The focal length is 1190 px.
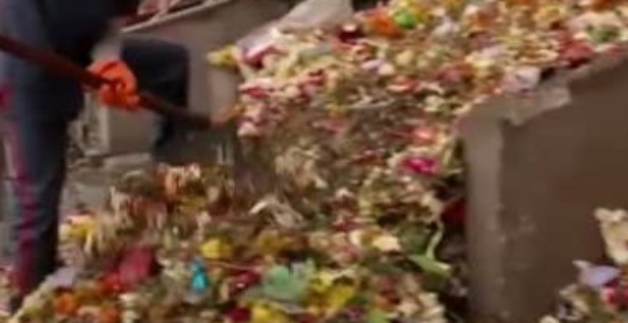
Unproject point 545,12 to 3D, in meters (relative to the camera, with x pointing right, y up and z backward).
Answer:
(0.84, 0.54, -4.38)

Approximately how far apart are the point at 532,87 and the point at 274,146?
42.6 inches

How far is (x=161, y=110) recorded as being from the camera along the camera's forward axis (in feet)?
13.7

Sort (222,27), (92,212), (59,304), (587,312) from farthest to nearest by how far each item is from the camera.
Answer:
(222,27) > (92,212) > (59,304) > (587,312)

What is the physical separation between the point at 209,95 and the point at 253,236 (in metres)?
2.07

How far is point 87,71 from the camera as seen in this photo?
3718 mm

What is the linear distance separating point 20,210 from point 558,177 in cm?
168

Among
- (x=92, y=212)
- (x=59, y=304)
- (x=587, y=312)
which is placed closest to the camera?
(x=587, y=312)

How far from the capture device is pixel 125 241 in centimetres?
390

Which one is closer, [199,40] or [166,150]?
[166,150]

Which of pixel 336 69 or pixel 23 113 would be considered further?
pixel 336 69

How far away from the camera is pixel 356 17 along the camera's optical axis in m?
5.46

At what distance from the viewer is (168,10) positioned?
406 inches

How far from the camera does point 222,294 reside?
336cm

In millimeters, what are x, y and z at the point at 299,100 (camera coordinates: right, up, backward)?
(-54, 222, -4353)

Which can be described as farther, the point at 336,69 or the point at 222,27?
the point at 222,27

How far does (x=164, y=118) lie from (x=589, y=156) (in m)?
1.79

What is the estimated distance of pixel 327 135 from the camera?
399 centimetres

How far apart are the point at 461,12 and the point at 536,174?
1953 mm

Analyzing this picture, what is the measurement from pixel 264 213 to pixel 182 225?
0.32m

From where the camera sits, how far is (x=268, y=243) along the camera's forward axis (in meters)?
3.47

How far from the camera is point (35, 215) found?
3715mm

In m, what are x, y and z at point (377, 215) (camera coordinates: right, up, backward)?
(0.19, -0.16, -3.50)
